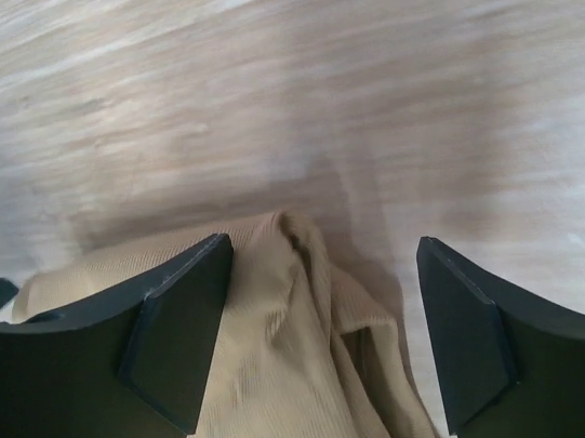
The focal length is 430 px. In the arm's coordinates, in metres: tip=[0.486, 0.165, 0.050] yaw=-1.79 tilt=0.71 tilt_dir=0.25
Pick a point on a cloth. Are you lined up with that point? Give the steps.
Cloth: at (307, 381)
Where the gripper would land, going straight down: (346, 224)
Offset right in the image ≈ 0.000 m
Offset up in the image ≈ -0.045 m
Image right, in the arm's axes = (cos(yaw), sin(yaw)) = (cos(-1.79), sin(-1.79)) = (-0.217, -0.976)
Image up, in the arm's axes = (-sin(yaw), cos(yaw)) = (0.976, -0.217)
Move = offset right × image right + offset up × image up = 0.000 × (-0.217, -0.976) + (-0.045) × (0.976, -0.217) = (-0.044, 0.010) m
New position = tip + move = (0.486, 0.165) + (-0.044, 0.010) = (0.442, 0.175) m
Distance to move = √((-0.044)² + 0.010²) = 0.045 m
Lined up (within 0.02 m)? 0.045 ≥ 0.02, so no
